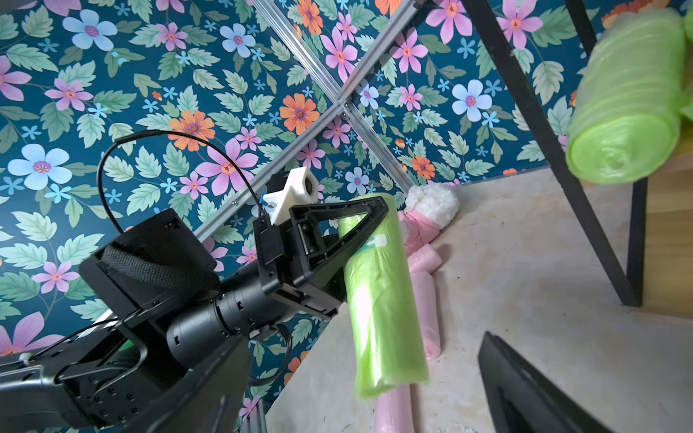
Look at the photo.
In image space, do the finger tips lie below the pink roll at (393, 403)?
No.
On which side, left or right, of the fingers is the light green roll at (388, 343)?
The light green roll at (388, 343)? right.
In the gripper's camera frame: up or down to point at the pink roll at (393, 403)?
Direction: down.
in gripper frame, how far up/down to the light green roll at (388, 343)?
Move the gripper 1.4 inches down.
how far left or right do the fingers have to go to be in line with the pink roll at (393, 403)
1.7 inches right.
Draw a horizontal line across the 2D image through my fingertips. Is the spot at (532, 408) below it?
Yes.
